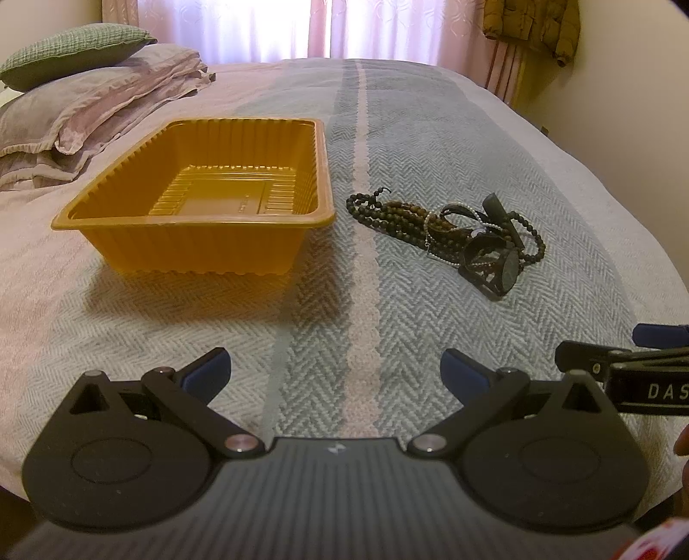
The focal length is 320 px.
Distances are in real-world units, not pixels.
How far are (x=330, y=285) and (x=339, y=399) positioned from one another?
9.2 centimetres

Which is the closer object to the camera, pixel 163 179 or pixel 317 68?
pixel 163 179

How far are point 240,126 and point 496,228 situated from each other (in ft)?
1.05

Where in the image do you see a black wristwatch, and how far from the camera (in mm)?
(501, 267), 260 mm

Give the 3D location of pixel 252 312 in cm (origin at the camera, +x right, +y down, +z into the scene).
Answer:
(-6.3, 2.4, 22.6)

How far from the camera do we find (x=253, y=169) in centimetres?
37.6

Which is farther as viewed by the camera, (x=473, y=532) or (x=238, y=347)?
(x=238, y=347)

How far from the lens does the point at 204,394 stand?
0.11 metres

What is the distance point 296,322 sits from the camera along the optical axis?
22.4cm

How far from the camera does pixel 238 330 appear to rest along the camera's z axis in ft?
0.71

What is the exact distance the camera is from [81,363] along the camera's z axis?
0.574 feet

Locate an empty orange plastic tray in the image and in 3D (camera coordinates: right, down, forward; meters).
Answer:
(202, 189), at (-0.159, -0.104, 0.336)

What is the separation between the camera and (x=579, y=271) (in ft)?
0.92

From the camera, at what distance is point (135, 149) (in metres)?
0.26

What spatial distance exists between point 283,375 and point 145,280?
0.466ft

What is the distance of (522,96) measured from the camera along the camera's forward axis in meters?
1.62

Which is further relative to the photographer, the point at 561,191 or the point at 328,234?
the point at 561,191

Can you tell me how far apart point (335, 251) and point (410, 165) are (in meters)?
0.23

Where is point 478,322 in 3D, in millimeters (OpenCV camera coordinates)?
(113, 35, 240)
